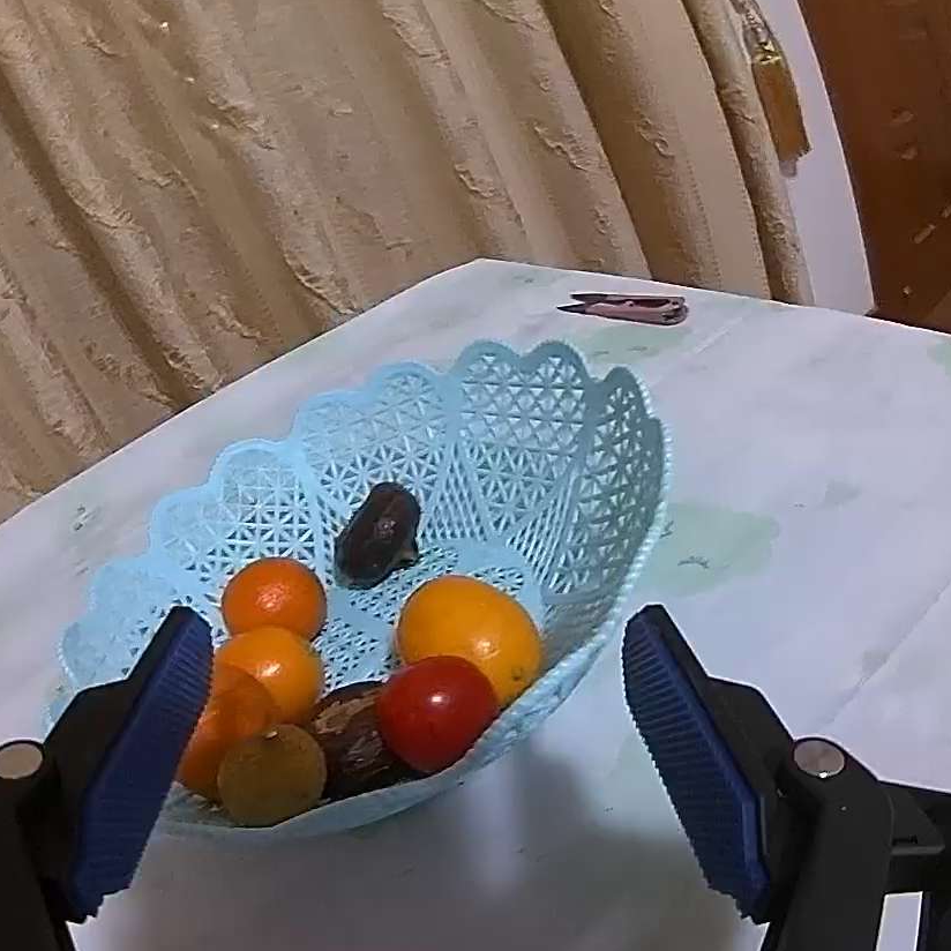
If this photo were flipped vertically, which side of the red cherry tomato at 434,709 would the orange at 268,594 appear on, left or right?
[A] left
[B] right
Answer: A
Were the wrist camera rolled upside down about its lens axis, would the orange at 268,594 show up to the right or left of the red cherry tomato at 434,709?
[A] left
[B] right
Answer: B
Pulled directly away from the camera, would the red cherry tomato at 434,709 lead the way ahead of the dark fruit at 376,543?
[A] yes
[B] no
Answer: B
